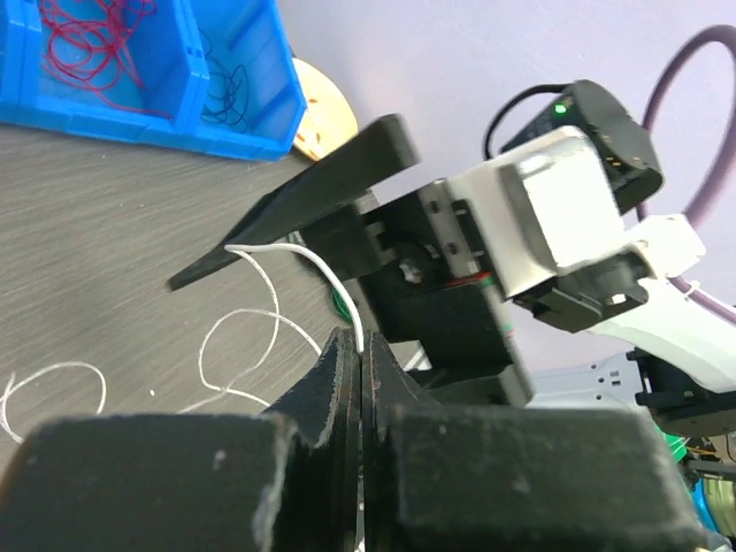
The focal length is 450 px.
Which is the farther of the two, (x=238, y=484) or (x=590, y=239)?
(x=590, y=239)

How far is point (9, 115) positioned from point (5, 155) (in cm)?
3.9

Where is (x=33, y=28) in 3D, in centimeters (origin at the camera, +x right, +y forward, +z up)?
(-27.3, 36.5, 20.4)

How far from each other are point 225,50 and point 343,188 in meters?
0.60

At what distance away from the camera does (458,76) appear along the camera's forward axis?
0.72 meters

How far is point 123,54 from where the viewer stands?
540 millimetres

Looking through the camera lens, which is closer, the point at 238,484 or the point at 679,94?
the point at 238,484

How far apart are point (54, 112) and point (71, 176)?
6.7 cm

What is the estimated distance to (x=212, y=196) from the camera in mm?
572

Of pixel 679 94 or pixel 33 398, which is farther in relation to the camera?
pixel 679 94

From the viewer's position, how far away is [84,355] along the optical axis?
41.3 centimetres

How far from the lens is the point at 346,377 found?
0.315ft

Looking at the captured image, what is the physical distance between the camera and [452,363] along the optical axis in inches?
8.58

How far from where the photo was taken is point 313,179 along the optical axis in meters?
0.19

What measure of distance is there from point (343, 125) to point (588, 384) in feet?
1.86

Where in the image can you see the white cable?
(309,252)

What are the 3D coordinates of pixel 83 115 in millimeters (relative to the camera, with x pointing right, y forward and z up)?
(-276, 431, 157)

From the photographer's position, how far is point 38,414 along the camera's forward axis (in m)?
0.37
